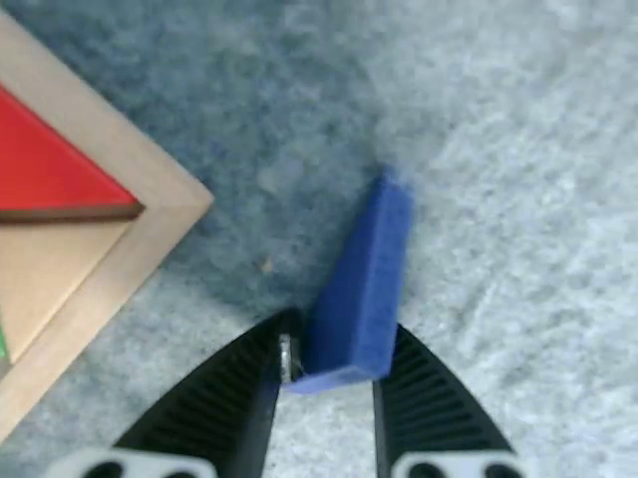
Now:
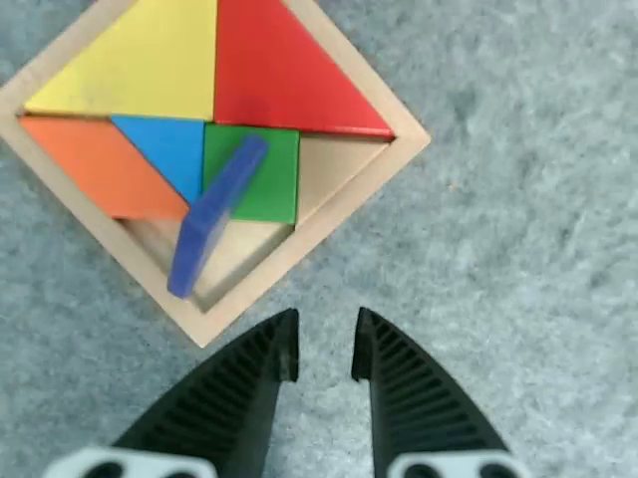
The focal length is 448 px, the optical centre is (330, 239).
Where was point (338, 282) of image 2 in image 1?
[120, 407]
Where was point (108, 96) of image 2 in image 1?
out of view
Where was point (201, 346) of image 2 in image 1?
out of view
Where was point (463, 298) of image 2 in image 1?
[309, 413]
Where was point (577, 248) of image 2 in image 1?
[482, 336]
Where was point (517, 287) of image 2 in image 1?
hidden
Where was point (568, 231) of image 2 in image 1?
[467, 313]
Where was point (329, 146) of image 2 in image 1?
[30, 234]
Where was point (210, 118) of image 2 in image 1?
out of view
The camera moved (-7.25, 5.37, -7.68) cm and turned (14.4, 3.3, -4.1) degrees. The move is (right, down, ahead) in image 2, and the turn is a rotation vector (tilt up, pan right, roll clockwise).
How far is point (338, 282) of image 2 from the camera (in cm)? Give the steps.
Match in image 1: (120, 407)
Lens distortion: small
With the camera's turn undone = (120, 407) rotated by (-14.4, -3.3, 4.1) degrees = (37, 540)
Shift in x = 37 - 338 = -301 px
Pixels from centre = 37 - 330 = -293 px
Depth = (focal length * move right - pixels from centre * move ahead) / shift = (448 * (-7.25) - (-293) * (-7.68)) / (-301) = (-3248 - 2250.24) / (-301) = -5498.24 / (-301) = 18.3 cm
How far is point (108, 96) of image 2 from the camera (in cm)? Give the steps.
Match in image 1: out of view, so can't triangulate
Depth ≈ 16.4 cm
